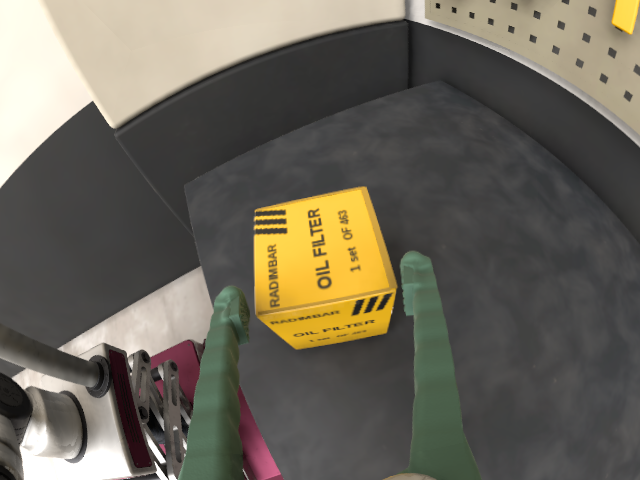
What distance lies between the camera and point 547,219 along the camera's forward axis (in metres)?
0.266

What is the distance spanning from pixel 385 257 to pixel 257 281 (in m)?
0.081

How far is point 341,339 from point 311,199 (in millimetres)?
121

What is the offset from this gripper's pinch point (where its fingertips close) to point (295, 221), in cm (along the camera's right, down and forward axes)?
(-1.9, -4.2, 2.3)

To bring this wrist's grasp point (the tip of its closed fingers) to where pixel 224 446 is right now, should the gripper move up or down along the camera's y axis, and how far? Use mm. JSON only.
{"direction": "down", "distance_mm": 25}

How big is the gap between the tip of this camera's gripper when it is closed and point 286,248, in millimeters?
36

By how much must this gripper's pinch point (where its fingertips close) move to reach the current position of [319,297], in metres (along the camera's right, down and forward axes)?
(-0.002, 0.004, -0.011)

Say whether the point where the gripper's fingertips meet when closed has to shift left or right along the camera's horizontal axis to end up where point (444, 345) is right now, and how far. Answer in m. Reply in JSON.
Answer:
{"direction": "right", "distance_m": 0.038}

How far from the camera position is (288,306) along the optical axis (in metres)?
0.160

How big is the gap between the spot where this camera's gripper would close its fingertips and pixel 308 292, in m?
0.012

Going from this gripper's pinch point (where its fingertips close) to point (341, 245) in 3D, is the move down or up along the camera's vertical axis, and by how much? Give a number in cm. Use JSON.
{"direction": "up", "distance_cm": 2.6}

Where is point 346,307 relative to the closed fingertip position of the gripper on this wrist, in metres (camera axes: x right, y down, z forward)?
(0.014, 0.011, -0.007)

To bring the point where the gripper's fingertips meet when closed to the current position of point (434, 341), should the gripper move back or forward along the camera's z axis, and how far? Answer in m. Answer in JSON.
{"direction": "back", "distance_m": 0.087}

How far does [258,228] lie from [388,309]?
0.106 meters

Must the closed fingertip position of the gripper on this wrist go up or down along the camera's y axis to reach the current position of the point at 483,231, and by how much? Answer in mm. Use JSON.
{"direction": "up", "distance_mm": 39}

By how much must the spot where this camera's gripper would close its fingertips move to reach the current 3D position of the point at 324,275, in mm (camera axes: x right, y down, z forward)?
(1, -8, -3)

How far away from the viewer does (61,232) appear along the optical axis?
0.829 m

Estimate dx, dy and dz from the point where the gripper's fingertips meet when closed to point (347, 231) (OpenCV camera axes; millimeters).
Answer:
(16, -35, 11)

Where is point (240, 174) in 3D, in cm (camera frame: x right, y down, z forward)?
(-11.6, -9.5, 38.9)

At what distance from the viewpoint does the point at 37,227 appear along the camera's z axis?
73.9cm
